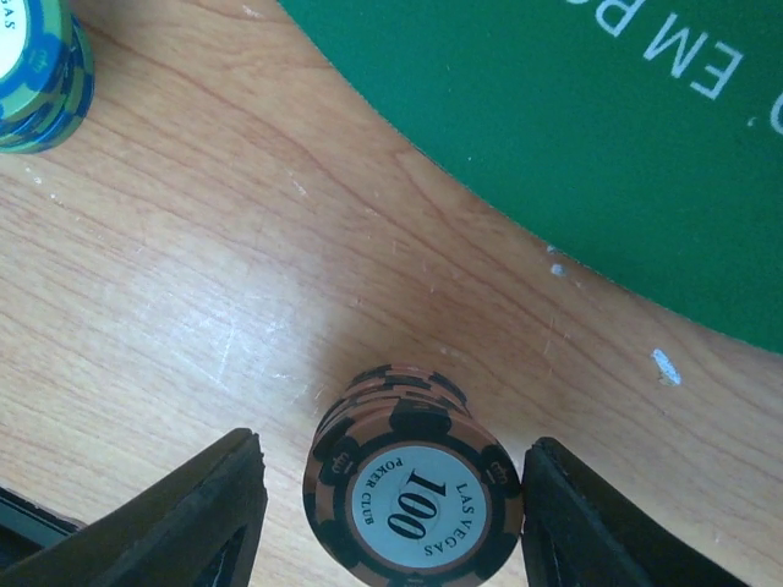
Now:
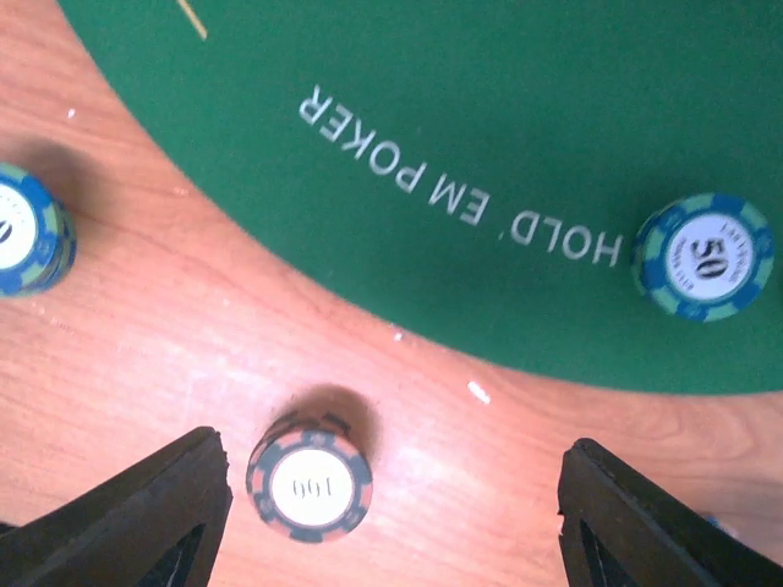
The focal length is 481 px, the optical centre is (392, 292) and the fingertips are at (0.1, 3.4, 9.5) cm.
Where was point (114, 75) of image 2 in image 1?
out of view
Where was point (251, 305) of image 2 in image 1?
[340, 198]
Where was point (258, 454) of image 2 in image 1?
[331, 432]
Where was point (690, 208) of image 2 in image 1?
out of view
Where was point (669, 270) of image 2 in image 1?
out of view
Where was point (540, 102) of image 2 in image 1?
out of view
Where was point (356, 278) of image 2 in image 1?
[508, 172]
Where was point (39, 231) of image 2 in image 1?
[33, 32]
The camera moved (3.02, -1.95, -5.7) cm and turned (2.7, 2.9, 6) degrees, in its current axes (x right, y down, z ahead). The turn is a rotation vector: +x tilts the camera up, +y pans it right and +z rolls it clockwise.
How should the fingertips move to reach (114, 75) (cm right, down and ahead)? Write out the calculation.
Same point in image 1: out of view, so can't triangulate
Estimated depth ≈ 15.9 cm
Right of the camera ≈ -9.3 cm
Down from the camera ≈ -7.3 cm
Offset = (right, down, depth) - fingertips = (-9.3, -7.3, 15.9) - (0.1, 3.4, 9.5) = (-9.4, -10.7, 6.4) cm
Would closing now pinch that exact spot? no
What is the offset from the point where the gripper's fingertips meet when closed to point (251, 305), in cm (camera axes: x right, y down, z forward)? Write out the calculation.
Same point in image 1: (340, 198)
Lens distortion: small
Corrected for the turn = (340, 198) rotated by (-2.7, -2.9, -6) degrees = (307, 228)
Parallax in y = 228 - 305 = -77 px
Pixels from centre = 228 - 292 = -64 px
Depth = (focal length × move down - pixels from centre × move ahead) / parallax = (481 × (-1.95) - (-64) × (-5.7)) / (-77) = (-937.95 - 364.8) / (-77) = -1302.75 / (-77) = 16.9 cm
Right of the camera = (x - centre x) × depth / focal length = (251 - 392) × 16.9 / 481 = -5.0 cm
Down from the camera = (y - centre y) × depth / focal length = (305 - 292) × 16.9 / 481 = 0.5 cm
Offset = (right, down, depth) - fingertips = (-5.0, 0.5, 16.9) - (0.1, 3.4, 9.5) = (-5.1, -2.9, 7.4) cm
Would closing now pinch that exact spot? no
